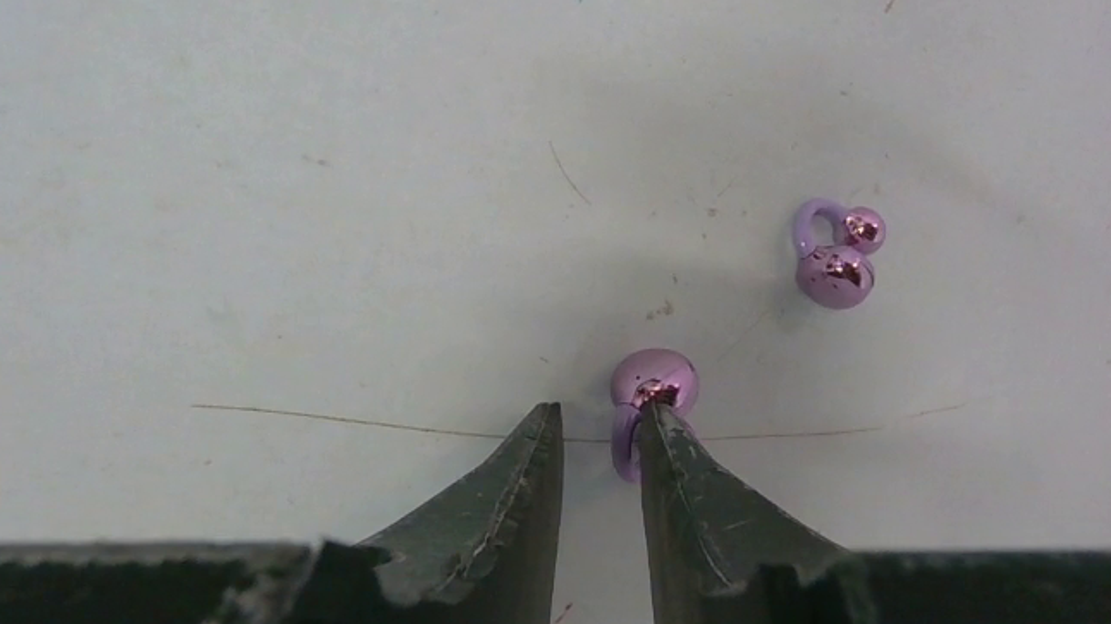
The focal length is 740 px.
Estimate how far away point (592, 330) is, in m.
0.154
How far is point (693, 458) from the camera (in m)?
0.110
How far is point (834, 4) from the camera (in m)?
0.182
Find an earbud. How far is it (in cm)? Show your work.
Position in the image: (833, 269)
Opposite edges: (795, 244), (868, 263)
Span in pixels = sqrt((868 - 795)^2 + (263 - 244)^2) = 75 px
Real span ≈ 1.8 cm
Depth = focal length * real span / span in pixels = 740 * 1.8 / 75 = 17.8 cm
